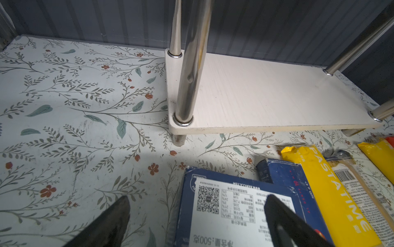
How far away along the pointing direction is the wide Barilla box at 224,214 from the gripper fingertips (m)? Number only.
0.021
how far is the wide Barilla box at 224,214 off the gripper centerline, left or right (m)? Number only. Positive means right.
+0.027
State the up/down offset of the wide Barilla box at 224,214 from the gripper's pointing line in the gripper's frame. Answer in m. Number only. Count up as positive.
-0.044
